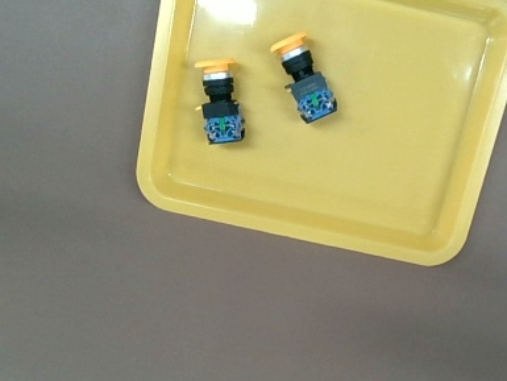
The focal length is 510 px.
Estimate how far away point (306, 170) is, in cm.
52.3
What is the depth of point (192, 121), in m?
0.513
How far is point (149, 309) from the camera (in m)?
0.558
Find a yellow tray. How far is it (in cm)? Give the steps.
Location: (416, 52)
Edge pixels: (151, 59), (496, 136)
Size in the image = √((496 − 151)² + (136 − 59)²) = 353 px
Actual size ≈ 33.6 cm
Distance = focal length × actual size ÷ size in the image = 510 × 33.6 ÷ 353 = 48.5 cm
